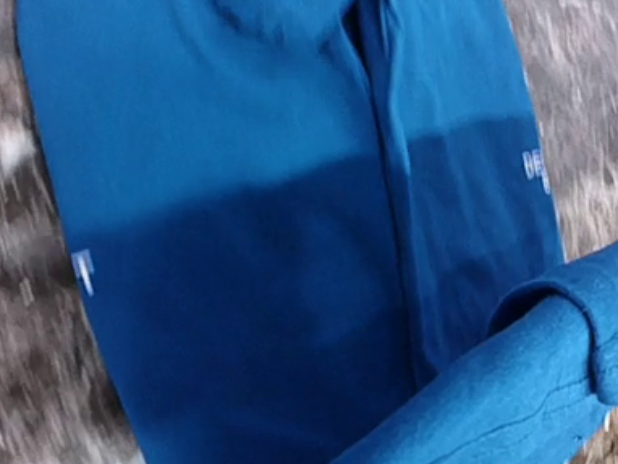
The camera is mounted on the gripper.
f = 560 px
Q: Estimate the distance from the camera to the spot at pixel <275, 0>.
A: roughly 17.5 centimeters
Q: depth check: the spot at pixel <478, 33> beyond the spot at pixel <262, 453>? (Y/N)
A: Y
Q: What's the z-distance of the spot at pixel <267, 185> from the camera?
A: roughly 17.5 centimeters
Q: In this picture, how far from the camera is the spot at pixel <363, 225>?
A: roughly 19.3 centimeters
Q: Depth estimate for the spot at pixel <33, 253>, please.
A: roughly 14.1 centimeters
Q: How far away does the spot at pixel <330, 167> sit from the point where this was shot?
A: roughly 18.8 centimeters
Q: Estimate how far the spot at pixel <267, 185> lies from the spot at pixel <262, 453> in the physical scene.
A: roughly 8.4 centimeters
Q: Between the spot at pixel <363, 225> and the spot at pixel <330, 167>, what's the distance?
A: roughly 2.3 centimeters
